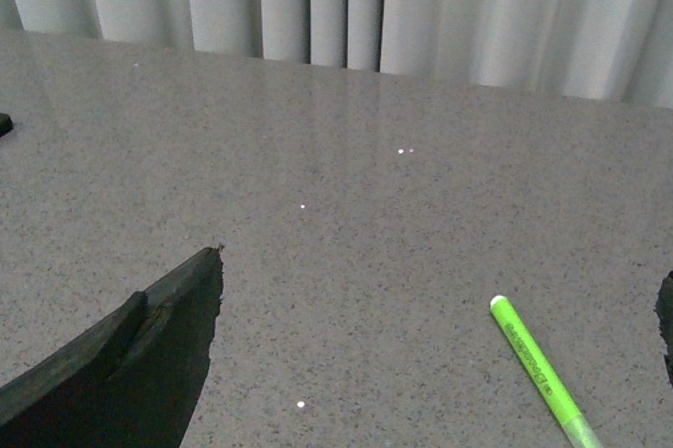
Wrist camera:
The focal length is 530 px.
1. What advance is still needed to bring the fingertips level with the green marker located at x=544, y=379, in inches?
5.5 in.
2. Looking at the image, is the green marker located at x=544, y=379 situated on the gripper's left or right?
Right.
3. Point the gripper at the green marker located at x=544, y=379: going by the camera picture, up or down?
Down.
